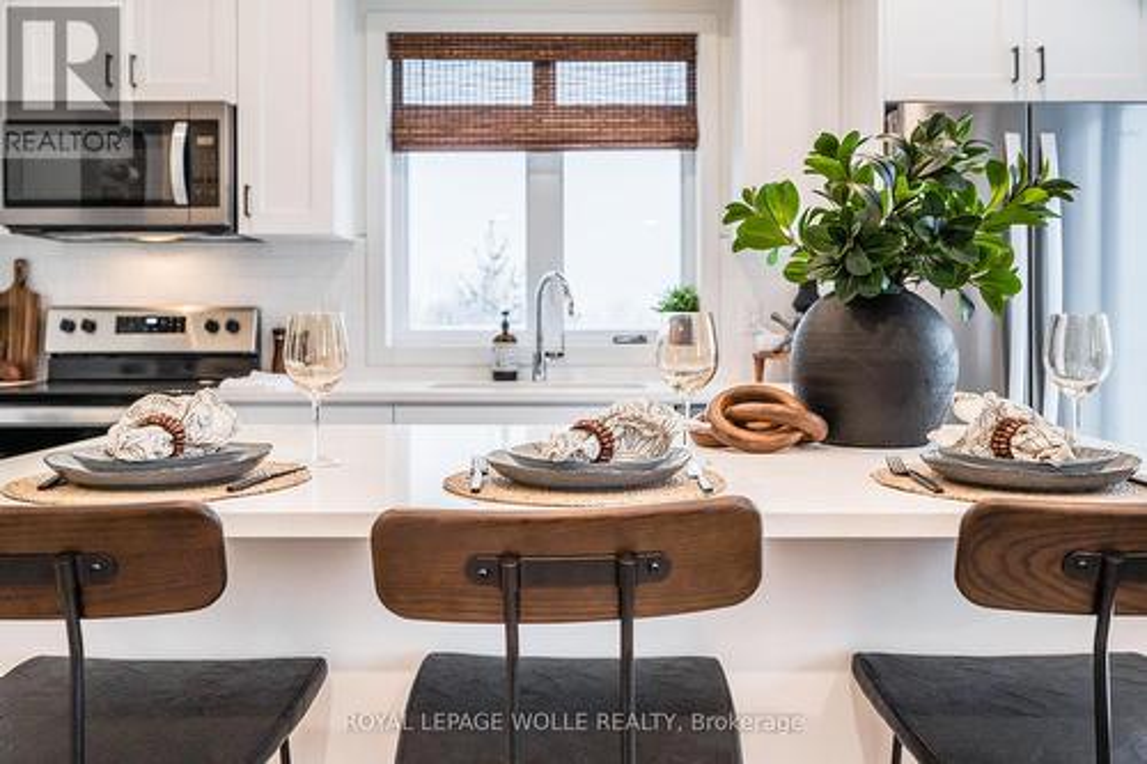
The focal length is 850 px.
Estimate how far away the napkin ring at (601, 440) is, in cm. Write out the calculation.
Edge pixels: (582, 419), (612, 459)
Actual size ≈ 6.2 cm
Apparent size = sqrt((612 - 582)^2 + (459 - 419)^2) = 50 px
Distance from the camera = focal length * actual size / apparent size = 850 * 6.2 / 50 = 105.4 cm
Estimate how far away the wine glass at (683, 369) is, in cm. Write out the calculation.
Edge pixels: (687, 311), (687, 444)
Actual size ≈ 19.7 cm
Apparent size = 444 - 311 = 133 px
Distance from the camera = focal length * actual size / apparent size = 850 * 19.7 / 133 = 125.9 cm
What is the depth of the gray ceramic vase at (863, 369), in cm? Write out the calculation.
Edge pixels: (790, 369), (958, 369)
Actual size ≈ 27.2 cm
Apparent size = 958 - 790 = 168 px
Distance from the camera = focal length * actual size / apparent size = 850 * 27.2 / 168 = 137.6 cm
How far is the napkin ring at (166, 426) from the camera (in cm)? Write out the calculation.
Edge pixels: (145, 416), (183, 452)
Actual size ≈ 6.9 cm
Apparent size = sqrt((183 - 145)^2 + (452 - 416)^2) = 52 px
Distance from the camera = focal length * actual size / apparent size = 850 * 6.9 / 52 = 112.8 cm
